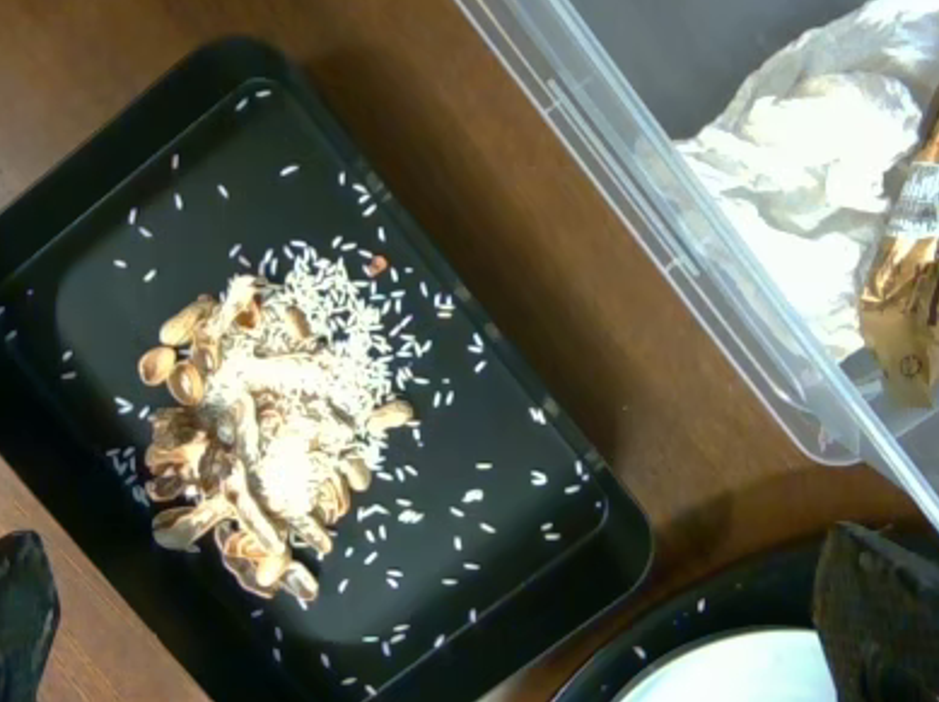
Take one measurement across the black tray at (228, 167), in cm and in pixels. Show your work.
Physical size ≈ 19.0 cm
Opposite edges: (98, 566), (459, 284)
Apparent size = √((459 − 98)² + (566 − 284)²) = 458 px
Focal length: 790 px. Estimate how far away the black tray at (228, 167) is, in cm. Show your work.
Distance from the camera = focal length × physical size ÷ apparent size = 790 × 19.0 ÷ 458 = 32.8 cm
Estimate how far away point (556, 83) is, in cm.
32.8
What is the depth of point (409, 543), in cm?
34.9
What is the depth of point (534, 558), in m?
0.350
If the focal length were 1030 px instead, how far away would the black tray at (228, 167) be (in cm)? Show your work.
Distance from the camera = focal length × physical size ÷ apparent size = 1030 × 19.0 ÷ 458 = 42.7 cm
